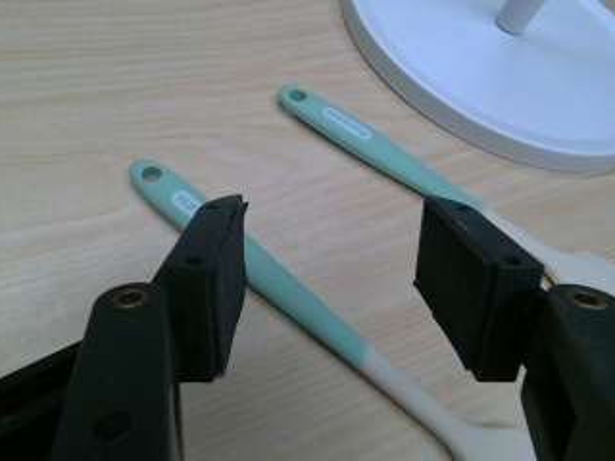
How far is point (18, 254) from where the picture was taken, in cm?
Close to 13.4 cm.
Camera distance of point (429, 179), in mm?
Somewhere near 183 mm.
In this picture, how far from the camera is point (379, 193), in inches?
7.1 in or so.
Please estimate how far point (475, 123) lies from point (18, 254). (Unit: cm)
I'd say 19.8 cm.
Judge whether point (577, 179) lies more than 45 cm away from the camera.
no
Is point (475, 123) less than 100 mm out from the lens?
no
